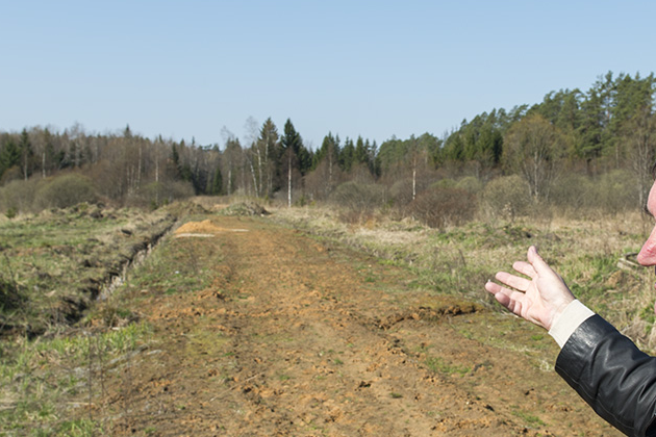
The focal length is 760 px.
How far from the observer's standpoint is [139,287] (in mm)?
14530

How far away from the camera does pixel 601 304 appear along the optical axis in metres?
10.9

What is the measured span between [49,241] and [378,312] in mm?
16855

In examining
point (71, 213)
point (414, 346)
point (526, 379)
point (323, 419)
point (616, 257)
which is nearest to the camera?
point (323, 419)

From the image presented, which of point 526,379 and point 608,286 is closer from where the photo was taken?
point 526,379

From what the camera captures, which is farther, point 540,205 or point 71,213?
point 71,213

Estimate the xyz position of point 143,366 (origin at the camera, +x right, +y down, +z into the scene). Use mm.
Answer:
(-2022, 1634, 8268)

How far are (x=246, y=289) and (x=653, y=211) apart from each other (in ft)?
41.5

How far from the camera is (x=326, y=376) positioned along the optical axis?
7.64 m

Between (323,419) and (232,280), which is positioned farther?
(232,280)

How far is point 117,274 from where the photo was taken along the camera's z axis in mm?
18459

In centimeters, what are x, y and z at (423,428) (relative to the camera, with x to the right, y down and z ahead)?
(78, 171, 602)

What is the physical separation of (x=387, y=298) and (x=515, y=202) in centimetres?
1695

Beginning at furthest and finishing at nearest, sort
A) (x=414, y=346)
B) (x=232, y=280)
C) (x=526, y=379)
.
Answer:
(x=232, y=280) → (x=414, y=346) → (x=526, y=379)

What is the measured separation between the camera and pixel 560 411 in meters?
6.44

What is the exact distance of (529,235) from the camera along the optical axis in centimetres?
1946

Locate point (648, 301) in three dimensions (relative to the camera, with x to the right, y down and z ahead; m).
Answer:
(4.36, 1.13, 10.06)

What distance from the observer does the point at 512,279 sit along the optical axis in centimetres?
206

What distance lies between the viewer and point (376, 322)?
33.5ft

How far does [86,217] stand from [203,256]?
26.2 meters

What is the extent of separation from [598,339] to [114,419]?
553cm

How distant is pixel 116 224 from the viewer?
126 feet

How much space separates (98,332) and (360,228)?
66.4 ft
